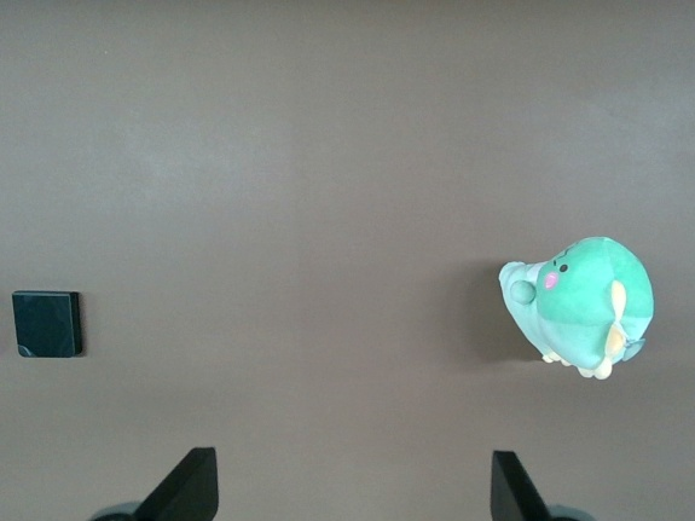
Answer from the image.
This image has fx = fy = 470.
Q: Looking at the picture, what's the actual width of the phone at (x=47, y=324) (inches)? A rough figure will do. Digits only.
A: 3
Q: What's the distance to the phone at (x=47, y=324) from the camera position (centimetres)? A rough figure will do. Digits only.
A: 58
